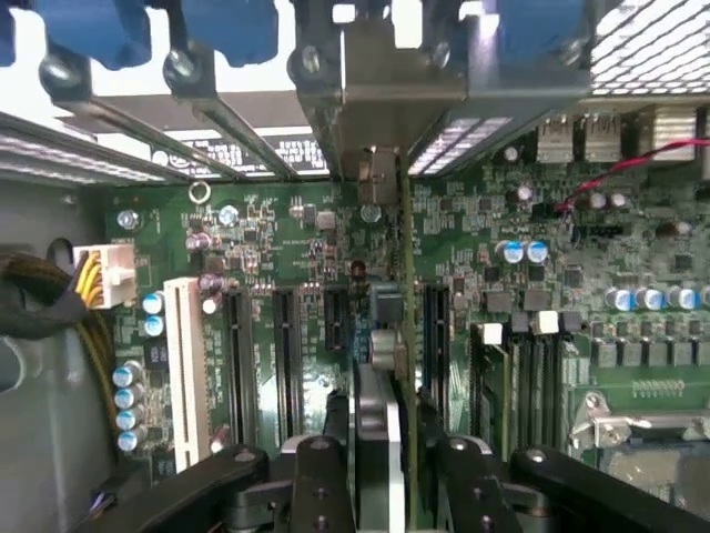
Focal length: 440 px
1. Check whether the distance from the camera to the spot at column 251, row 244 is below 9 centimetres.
no
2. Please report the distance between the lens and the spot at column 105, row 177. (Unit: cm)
15.0 centimetres
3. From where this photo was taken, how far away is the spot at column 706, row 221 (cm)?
17.8 centimetres
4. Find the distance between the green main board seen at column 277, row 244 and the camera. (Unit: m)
0.180 metres
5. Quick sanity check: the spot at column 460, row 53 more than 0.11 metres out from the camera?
no
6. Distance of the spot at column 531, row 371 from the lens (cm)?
18.1 centimetres
